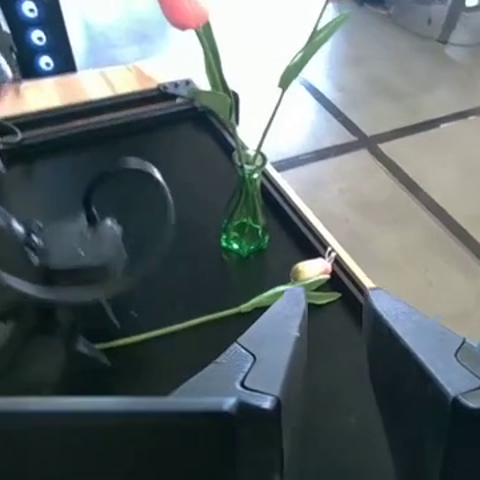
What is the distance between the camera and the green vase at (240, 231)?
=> around 20.6 inches
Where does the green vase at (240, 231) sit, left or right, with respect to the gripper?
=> left
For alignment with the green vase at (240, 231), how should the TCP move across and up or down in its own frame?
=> left: 3.4 inches, down: 4.8 inches
